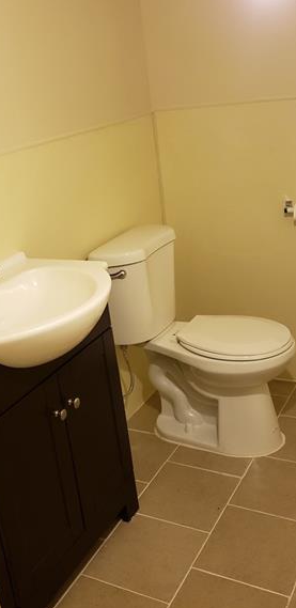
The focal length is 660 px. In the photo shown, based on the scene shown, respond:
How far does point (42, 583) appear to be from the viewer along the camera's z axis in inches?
70.4

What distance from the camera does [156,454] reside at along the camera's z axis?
102 inches

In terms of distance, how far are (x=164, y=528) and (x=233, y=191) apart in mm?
1402

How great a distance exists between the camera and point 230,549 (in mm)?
2050

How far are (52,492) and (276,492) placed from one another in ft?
2.82

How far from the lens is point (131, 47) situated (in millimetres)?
2668

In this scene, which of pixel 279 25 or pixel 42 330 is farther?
pixel 279 25

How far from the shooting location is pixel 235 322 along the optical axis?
8.35 ft

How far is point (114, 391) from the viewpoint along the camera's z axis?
81.2 inches

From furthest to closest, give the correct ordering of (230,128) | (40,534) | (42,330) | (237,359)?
(230,128) > (237,359) > (40,534) > (42,330)

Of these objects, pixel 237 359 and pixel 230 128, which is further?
pixel 230 128

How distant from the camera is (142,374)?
293 centimetres

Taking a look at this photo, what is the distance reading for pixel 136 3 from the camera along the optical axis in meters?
2.68

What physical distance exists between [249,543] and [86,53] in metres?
1.77

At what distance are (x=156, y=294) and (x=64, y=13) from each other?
1.05 metres

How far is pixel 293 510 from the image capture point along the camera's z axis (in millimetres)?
2180

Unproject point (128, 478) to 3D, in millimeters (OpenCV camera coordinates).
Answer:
(-64, 575, 2182)

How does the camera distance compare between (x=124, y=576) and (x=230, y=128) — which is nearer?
(x=124, y=576)

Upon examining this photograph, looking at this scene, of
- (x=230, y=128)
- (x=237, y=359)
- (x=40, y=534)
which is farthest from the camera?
(x=230, y=128)

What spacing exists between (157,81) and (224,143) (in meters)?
0.40

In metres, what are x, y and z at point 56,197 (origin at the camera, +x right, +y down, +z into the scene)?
(-0.32, -0.37, 2.27)

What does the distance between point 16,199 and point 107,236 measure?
0.57 metres

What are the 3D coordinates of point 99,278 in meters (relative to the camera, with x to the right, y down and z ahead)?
(-0.13, -0.07, 1.83)
